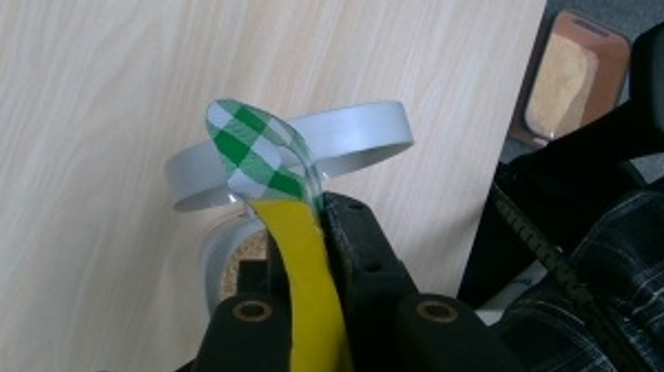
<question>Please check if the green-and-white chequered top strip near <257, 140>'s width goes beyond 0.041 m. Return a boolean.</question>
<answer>False</answer>
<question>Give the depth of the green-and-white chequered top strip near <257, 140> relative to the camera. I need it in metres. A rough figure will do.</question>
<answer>Around 0.09 m.</answer>
